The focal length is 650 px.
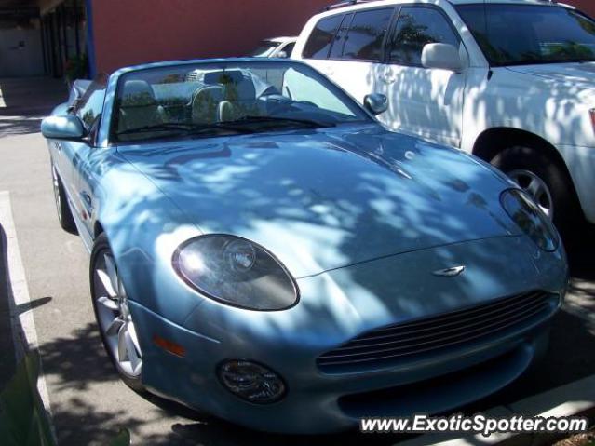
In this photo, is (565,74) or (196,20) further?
(196,20)

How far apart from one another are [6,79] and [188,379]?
26660 mm

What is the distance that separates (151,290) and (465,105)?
3.30m

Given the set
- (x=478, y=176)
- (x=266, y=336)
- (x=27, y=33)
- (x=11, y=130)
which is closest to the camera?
(x=266, y=336)

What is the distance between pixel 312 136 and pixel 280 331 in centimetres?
176

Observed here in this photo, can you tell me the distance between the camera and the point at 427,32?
5.59 meters

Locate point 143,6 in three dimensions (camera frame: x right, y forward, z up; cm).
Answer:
(-319, 1352, 448)

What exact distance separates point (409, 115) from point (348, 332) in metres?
3.60

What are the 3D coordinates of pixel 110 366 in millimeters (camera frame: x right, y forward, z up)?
(-970, 3376, -743)

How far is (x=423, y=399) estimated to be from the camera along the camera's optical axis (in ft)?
8.24

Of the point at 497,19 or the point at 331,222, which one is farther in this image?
the point at 497,19

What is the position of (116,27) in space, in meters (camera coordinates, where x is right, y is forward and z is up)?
(-3.71, 13.37, 4.01)

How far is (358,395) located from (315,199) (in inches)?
35.5

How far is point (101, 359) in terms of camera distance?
3450mm

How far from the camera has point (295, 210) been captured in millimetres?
2820

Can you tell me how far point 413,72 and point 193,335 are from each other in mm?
3831

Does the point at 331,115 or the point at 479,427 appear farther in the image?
the point at 331,115

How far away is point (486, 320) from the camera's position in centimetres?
258

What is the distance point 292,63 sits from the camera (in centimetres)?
464

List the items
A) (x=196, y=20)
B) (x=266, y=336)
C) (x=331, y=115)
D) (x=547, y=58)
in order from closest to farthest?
(x=266, y=336), (x=331, y=115), (x=547, y=58), (x=196, y=20)

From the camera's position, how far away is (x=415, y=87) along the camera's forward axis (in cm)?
550

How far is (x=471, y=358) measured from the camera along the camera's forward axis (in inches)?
101

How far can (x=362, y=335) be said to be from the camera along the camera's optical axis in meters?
2.34
